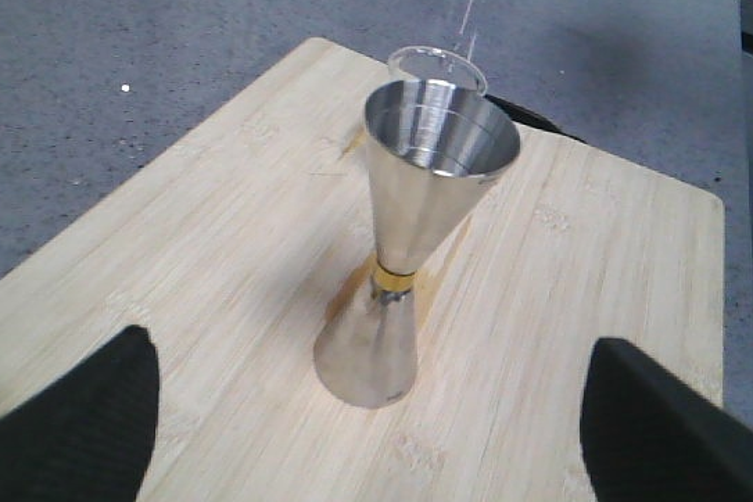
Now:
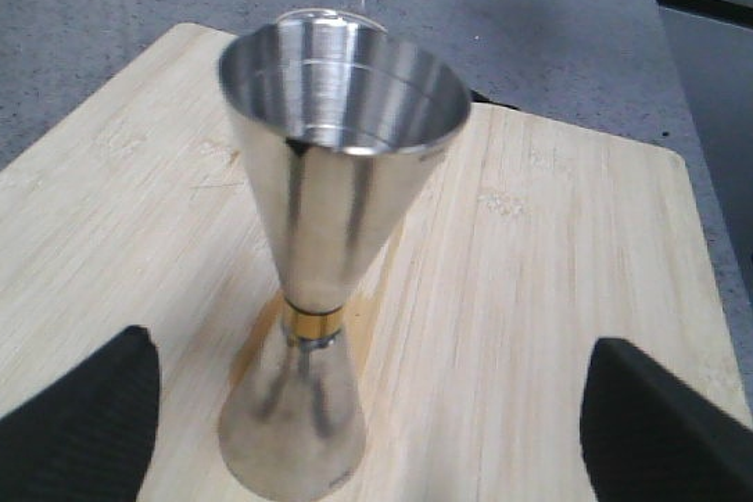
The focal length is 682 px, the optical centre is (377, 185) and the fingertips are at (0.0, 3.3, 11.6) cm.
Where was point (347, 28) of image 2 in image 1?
[448, 87]
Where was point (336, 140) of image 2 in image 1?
[429, 160]
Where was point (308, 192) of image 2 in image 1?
[405, 192]
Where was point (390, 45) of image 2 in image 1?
[475, 101]
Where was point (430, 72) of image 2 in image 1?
[499, 124]
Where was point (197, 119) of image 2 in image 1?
[319, 120]
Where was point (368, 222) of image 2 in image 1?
[439, 221]
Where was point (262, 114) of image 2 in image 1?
[384, 137]
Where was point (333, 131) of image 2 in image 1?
[428, 153]
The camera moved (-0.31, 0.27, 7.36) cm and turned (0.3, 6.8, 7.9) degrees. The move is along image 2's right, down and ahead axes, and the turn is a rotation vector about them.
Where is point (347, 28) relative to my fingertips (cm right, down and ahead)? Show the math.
Same point in image 1: (448, 87)
Lens distortion: small
Without the rotation = (448, 87) rotated by (-0.3, -6.8, -7.9) degrees = (353, 88)
Parallax in y = 88 - 28 = 60 px
Pixels from centre = 88 - 185 = -97 px
Depth = (focal length * move down - pixels from centre * move ahead) / parallax = (682 * 0.27 - (-97) * 7.36) / 60 = (184.14 - (-713.92)) / 60 = 898.06 / 60 = 15.0 cm
Right of the camera = (x - centre x) * depth / focal length = (347 - 377) * 15.0 / 682 = -0.7 cm
Down from the camera = (y - centre y) * depth / focal length = (28 - 185) * 15.0 / 682 = -3.5 cm
From the fingertips = (right, down, depth) - fingertips = (-0.7, -3.5, 15.0) - (0.0, 3.3, 11.6) = (-0.7, -6.8, 3.4) cm
Would closing now pinch that exact spot? no
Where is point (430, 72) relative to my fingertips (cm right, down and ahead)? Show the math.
Same point in image 1: (499, 124)
Lens distortion: small
Without the rotation = (499, 124) rotated by (-0.3, -6.8, -7.9) degrees = (408, 118)
Parallax in y = 118 - 72 = 46 px
Pixels from centre = 118 - 185 = -67 px
Depth = (focal length * move down - pixels from centre * move ahead) / parallax = (682 * 0.27 - (-67) * 7.36) / 46 = (184.14 - (-493.12)) / 46 = 677.26 / 46 = 14.7 cm
Right of the camera = (x - centre x) * depth / focal length = (430 - 377) * 14.7 / 682 = 1.1 cm
Down from the camera = (y - centre y) * depth / focal length = (72 - 185) * 14.7 / 682 = -2.4 cm
From the fingertips = (right, down, depth) - fingertips = (1.1, -2.4, 14.7) - (0.0, 3.3, 11.6) = (1.1, -5.7, 3.1) cm
Would closing now pinch that exact spot? no
